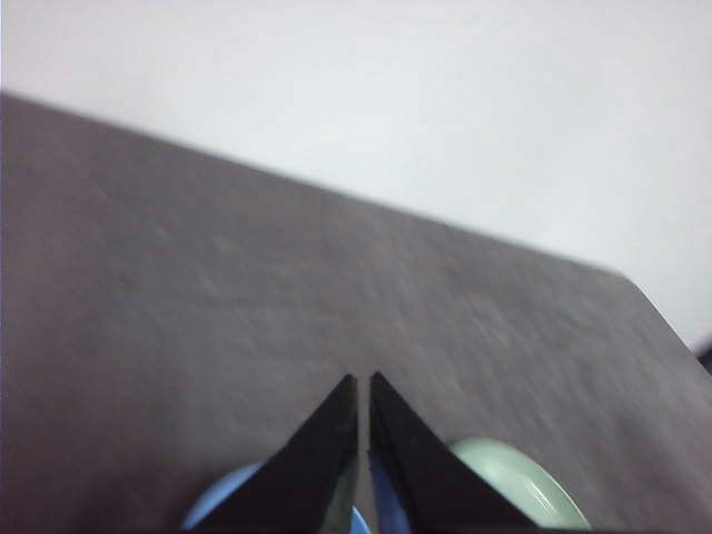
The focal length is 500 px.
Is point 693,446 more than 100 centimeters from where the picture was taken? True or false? false
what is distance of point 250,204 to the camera 67.2 centimeters
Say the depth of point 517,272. 91.3 centimeters
